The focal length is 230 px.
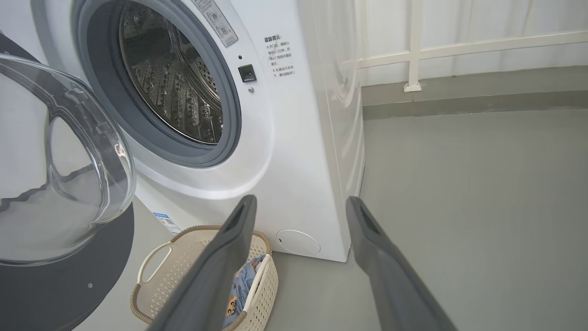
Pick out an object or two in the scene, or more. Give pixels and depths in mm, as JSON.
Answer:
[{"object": "white railing", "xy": [415, 46], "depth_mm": 922}, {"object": "low ledge", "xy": [483, 82], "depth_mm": 932}]

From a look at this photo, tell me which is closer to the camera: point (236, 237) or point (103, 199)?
point (236, 237)

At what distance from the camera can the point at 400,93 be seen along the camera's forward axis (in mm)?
1026

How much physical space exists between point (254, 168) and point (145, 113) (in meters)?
0.293

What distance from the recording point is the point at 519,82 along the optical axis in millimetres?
858

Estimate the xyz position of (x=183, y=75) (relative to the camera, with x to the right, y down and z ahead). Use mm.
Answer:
(-308, -249, 631)

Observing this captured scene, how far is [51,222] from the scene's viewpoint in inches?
10.02

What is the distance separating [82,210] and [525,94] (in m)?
1.257

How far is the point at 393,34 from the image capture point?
0.939 meters

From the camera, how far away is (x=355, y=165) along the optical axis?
594 millimetres

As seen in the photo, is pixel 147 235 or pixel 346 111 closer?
pixel 346 111

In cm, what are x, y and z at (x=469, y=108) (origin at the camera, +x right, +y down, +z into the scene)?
(68.7, -22.2, 89.1)

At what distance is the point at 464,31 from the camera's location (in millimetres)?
859

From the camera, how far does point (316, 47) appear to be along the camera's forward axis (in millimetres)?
289

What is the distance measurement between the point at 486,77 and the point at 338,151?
39.44 inches

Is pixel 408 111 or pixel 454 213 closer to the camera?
pixel 454 213

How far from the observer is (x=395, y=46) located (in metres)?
0.963

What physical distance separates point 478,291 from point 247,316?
1.395ft
